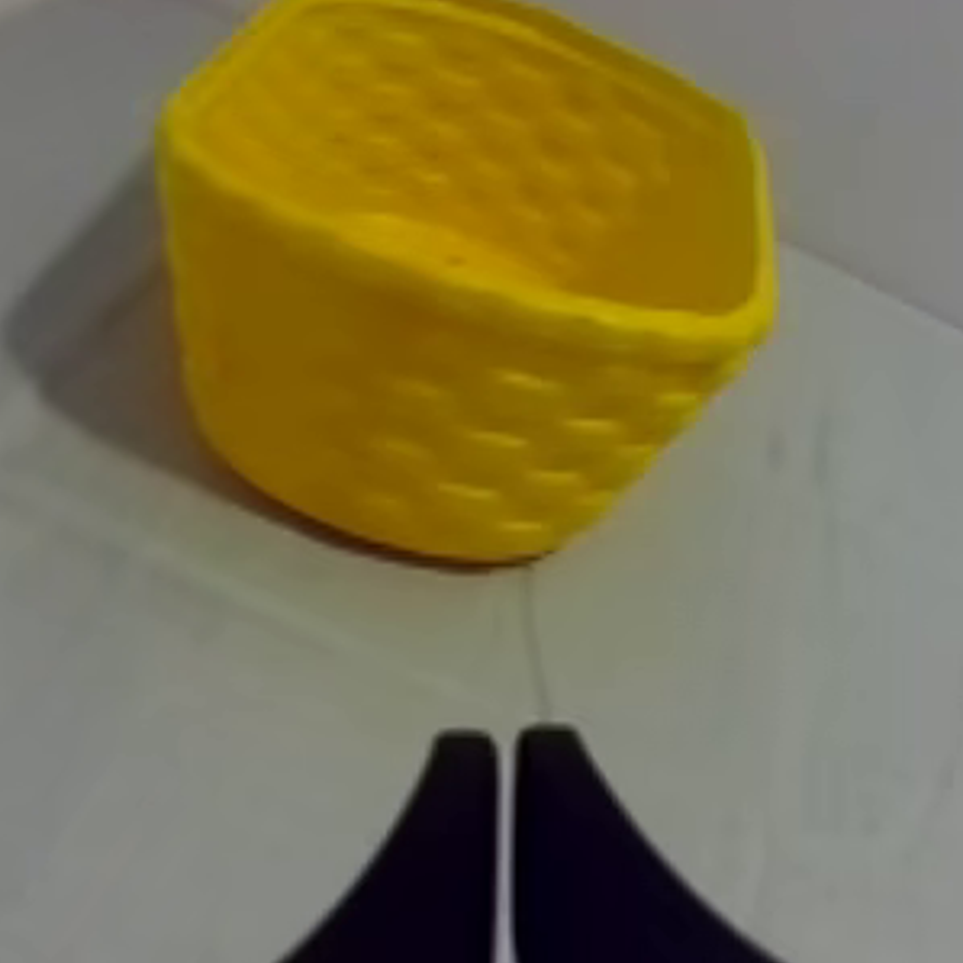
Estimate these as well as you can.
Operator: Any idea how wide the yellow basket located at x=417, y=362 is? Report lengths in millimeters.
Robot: About 176 millimeters.
